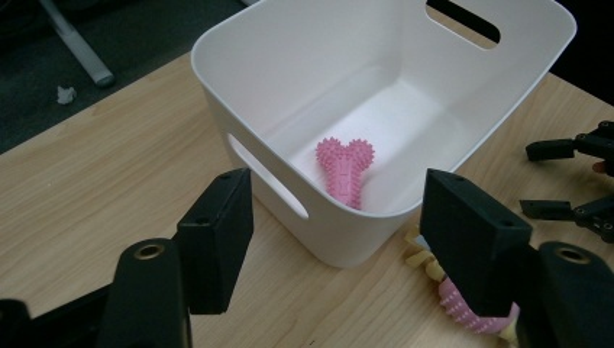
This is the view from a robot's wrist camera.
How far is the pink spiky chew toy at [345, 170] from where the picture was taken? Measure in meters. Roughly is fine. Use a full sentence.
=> Along the camera's viewing axis, the pink spiky chew toy at [345, 170] is 0.30 m out.
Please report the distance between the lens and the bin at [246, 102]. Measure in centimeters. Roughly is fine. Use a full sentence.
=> The range from the camera to the bin at [246, 102] is 30 cm.
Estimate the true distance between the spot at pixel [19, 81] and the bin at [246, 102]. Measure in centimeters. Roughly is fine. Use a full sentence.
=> The straight-line distance between the spot at pixel [19, 81] and the bin at [246, 102] is 141 cm.
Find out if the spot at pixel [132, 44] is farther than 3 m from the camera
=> No.
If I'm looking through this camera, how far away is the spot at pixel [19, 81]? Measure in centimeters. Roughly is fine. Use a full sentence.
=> The camera is separated from the spot at pixel [19, 81] by 119 cm.
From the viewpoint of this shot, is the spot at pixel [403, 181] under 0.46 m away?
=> Yes.
